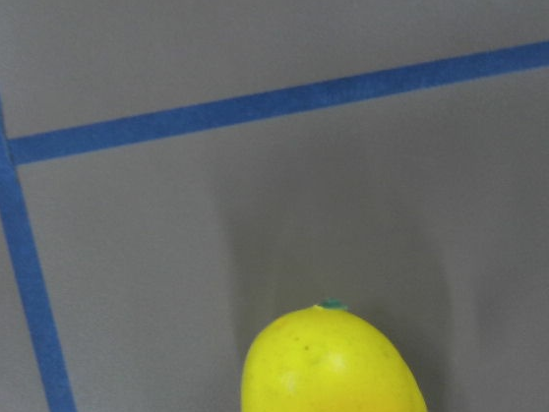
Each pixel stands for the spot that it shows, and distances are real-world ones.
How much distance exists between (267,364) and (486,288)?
103mm

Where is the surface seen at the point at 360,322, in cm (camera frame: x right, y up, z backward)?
(2.9, -3.8, -15.0)

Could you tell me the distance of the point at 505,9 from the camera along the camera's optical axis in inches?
7.02

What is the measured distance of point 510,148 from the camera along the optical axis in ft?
0.599

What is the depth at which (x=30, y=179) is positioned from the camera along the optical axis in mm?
173

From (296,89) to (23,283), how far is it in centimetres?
12.9

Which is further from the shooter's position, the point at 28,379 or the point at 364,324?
the point at 28,379

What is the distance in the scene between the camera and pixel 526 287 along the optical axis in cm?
18.8

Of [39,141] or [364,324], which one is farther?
[39,141]

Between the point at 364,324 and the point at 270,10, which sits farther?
the point at 270,10

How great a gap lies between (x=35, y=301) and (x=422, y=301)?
0.502 ft

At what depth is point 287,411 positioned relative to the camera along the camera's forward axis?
5.25 inches

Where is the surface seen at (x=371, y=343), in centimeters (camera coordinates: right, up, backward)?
(3.1, -4.4, -14.4)

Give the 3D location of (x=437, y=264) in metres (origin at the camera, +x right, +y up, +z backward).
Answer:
(0.066, -0.024, -0.185)

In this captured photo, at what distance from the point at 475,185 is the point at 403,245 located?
38 millimetres

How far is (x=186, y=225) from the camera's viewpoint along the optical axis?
0.582ft

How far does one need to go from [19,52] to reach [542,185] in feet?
0.684

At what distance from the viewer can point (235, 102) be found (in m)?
0.175

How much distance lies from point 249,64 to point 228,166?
0.039 m

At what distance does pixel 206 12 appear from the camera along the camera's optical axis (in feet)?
0.565

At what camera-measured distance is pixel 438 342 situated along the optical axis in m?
0.187
